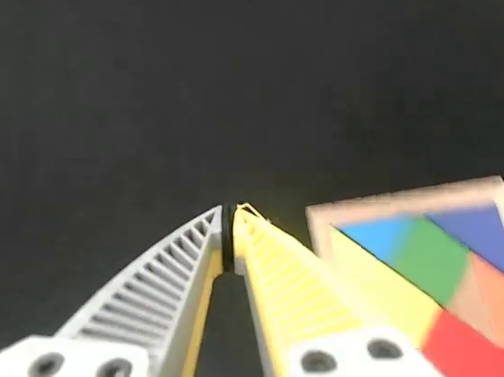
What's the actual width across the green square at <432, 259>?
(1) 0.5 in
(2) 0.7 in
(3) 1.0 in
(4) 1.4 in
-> 4
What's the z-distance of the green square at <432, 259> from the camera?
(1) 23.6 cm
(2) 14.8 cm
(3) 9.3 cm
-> 1
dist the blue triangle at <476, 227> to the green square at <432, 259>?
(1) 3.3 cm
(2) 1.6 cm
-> 1
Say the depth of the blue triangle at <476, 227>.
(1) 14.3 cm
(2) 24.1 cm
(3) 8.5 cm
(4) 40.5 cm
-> 2
